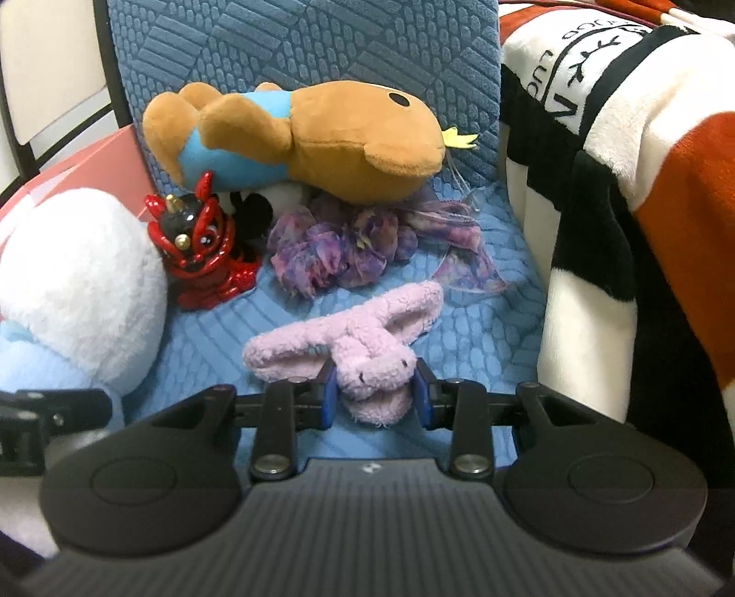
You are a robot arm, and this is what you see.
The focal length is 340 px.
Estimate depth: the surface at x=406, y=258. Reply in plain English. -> Approximately 21.2 cm.
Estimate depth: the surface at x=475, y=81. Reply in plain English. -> Approximately 22.2 cm.
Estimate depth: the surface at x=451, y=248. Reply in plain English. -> Approximately 22.0 cm.
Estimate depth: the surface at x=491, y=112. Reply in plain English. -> Approximately 23.6 cm.
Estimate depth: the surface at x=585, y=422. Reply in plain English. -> Approximately 6.8 cm.
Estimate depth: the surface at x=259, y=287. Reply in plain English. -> Approximately 21.1 cm.
